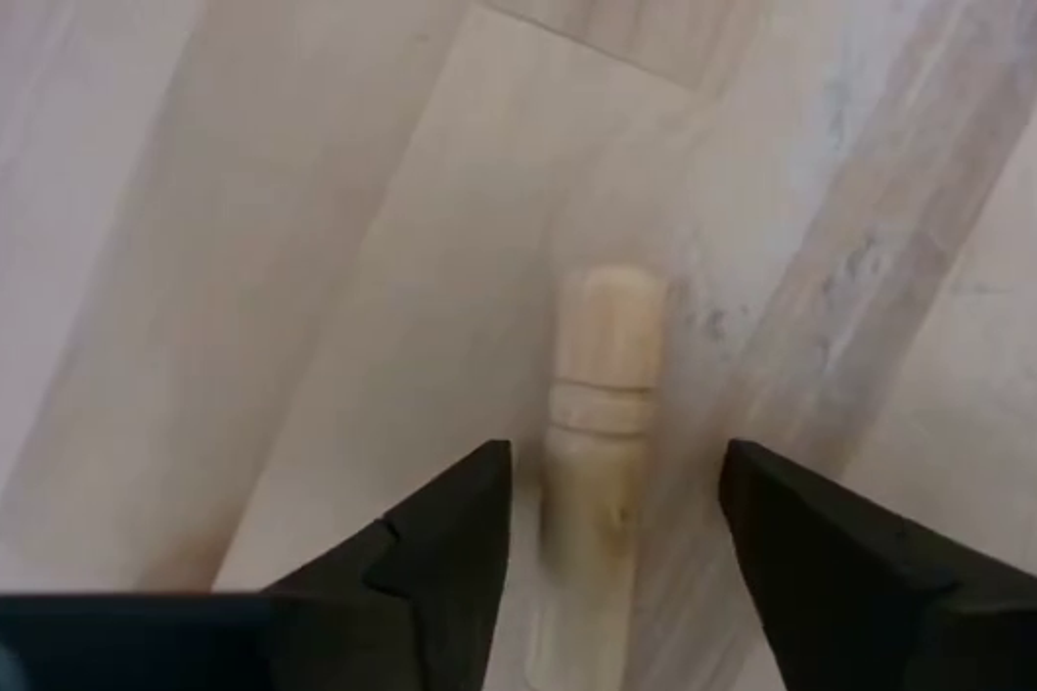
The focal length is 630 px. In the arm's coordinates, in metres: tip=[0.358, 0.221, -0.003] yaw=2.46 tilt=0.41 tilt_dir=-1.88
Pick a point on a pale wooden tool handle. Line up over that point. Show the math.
Pale wooden tool handle: pixel (611, 333)
Spot straight below the gripper: (615, 463)
Gap right in the image ≈ 0.001 m
Gap up in the image ≈ 0.021 m
Image right, in the arm's axes = (cos(yaw), sin(yaw)) = (cos(2.46), sin(2.46)) = (-0.777, 0.630)
Image up, in the arm's axes = (-sin(yaw), cos(yaw)) = (-0.630, -0.777)
Move = gap right × image right + gap up × image up = 0.001 × (-0.777, 0.630) + 0.021 × (-0.630, -0.777) = (-0.014, -0.016) m
New position = tip + move = (0.358, 0.221) + (-0.014, -0.016) = (0.344, 0.205) m
Length of the move = √((-0.014)² + (-0.016)²) = 0.021 m
Lined up already (within 0.02 m)? 0.021 ≥ 0.02, so no
